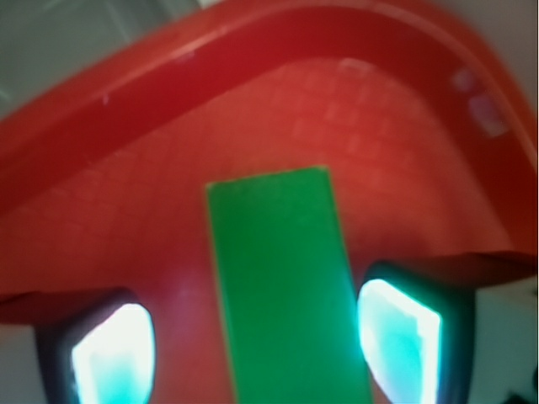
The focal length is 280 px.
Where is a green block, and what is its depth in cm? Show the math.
Pixel: (285, 277)
Edge pixels: (221, 304), (352, 283)
Apparent size = sqrt((352 - 221)^2 + (304 - 283)^2) = 133 px
Real size: about 2.8 cm
Distance from the camera = focal length * real size / apparent size = 280 * 2.8 / 133 = 5.9 cm
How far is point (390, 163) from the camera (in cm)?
7.7
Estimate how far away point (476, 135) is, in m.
0.074
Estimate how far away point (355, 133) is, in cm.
7.8
